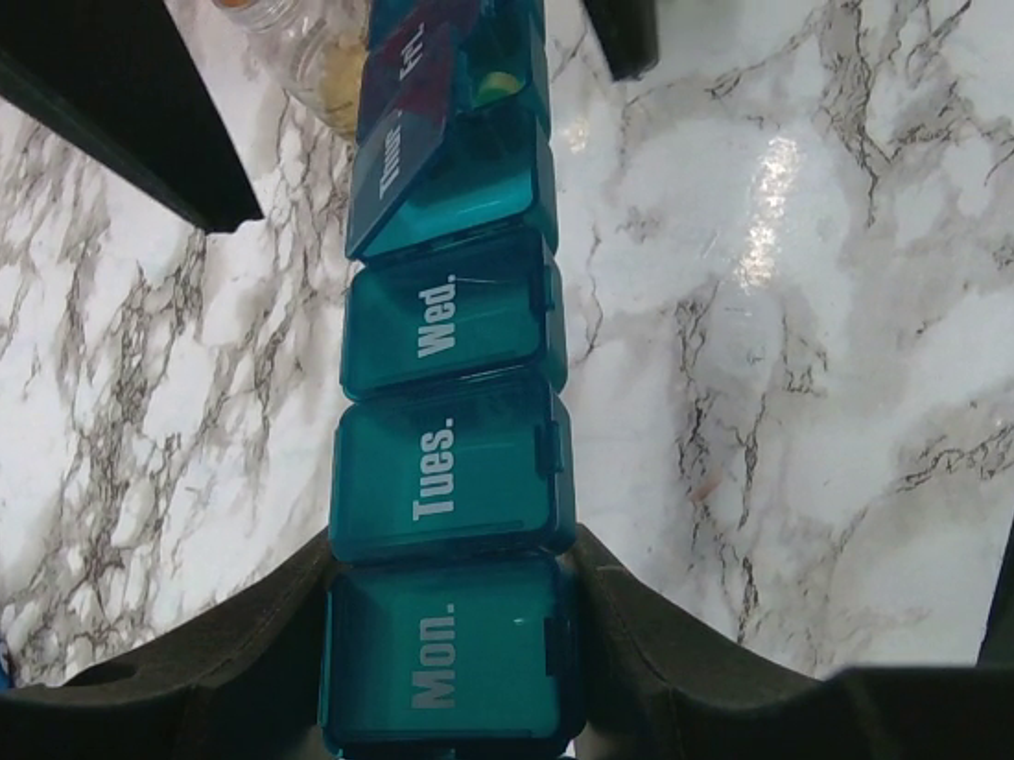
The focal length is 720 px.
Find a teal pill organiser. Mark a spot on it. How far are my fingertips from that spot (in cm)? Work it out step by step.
Where the fingertips would meet: at (460, 542), depth: about 14.9 cm
Teal pill organiser: at (452, 471), depth: about 11.3 cm
Ahead = object depth - fingertip depth = 11.3 - 14.9 = -3.6 cm
Right of the fingertips: about 0.0 cm
Down from the fingertips: about -1.6 cm
Total distance = sqrt(ahead^2 + right^2 + down^2) = sqrt((-3.6)^2 + 0.0^2 + (-1.6)^2) = 3.9 cm
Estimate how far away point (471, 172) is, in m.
0.132
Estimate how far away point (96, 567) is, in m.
0.379
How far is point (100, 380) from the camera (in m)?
0.400
